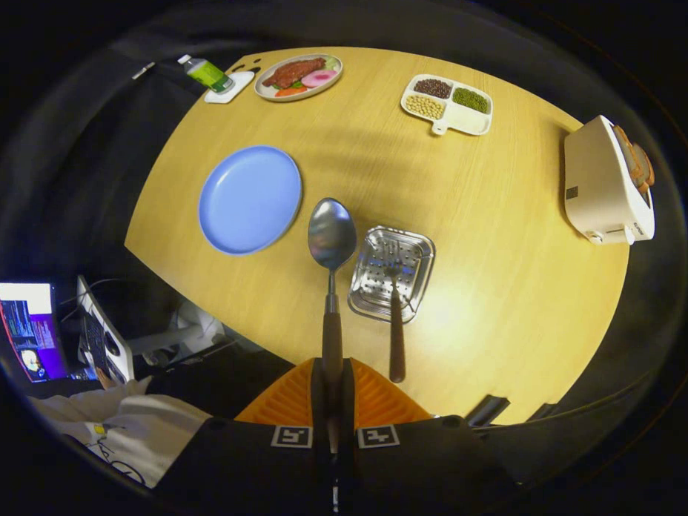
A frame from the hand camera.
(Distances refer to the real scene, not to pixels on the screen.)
> Can you estimate how far the spot at pixel 324,99 is from the spot at pixel 358,176?
220 mm
> Where along the depth axis is the spot at pixel 353,374, counting from the camera?
116 mm
> What's the depth of the spot at pixel 324,99 in this frame?
374 mm
> Estimate depth: the spot at pixel 384,328.
323 mm
> What distance is there between the spot at pixel 384,328 and the spot at pixel 421,98?
439 mm
> In this picture, how far from the camera is the spot at pixel 356,134?
355 mm
> Using depth, how far is the spot at pixel 445,190 from the spot at pixel 356,134?
178 mm
> Does the spot at pixel 358,176 lie beyond 200 mm of the camera? Reply YES or NO.
YES
